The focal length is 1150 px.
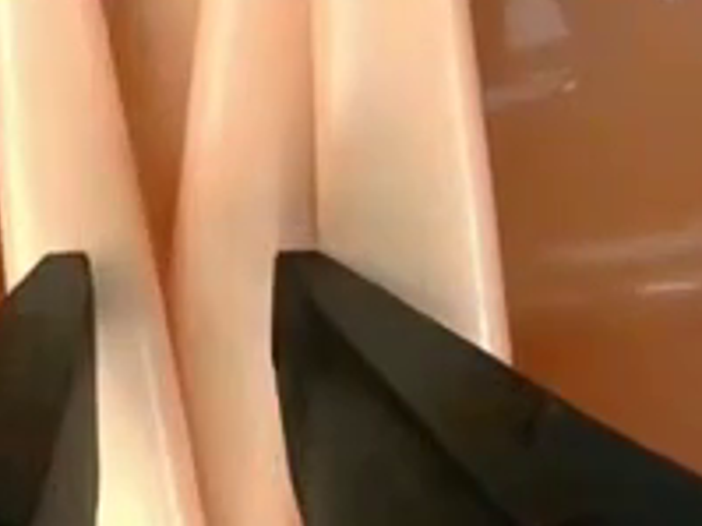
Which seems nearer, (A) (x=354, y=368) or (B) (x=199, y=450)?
(A) (x=354, y=368)

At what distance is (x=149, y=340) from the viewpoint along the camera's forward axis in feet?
0.355

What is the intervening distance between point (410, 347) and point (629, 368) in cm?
7.9

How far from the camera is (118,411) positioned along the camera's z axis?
0.356ft

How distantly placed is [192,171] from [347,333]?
0.026 metres

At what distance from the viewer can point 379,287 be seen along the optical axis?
0.332ft

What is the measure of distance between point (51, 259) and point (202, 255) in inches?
0.63

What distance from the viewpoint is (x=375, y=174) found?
99 mm

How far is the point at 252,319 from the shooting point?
4.39 inches

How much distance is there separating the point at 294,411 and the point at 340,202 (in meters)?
0.020

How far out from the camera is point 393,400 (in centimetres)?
8.2

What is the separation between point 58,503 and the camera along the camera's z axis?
72 millimetres

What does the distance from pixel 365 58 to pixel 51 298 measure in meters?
0.032

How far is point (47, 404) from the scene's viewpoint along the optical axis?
0.239ft

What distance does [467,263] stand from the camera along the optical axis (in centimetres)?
10.2

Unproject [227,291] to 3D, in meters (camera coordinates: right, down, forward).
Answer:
(-0.012, 0.003, 0.110)

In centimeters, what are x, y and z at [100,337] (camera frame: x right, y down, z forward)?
(-2.3, 0.7, 10.7)

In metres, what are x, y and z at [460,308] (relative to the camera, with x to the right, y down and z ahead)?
(0.009, 0.004, 0.103)
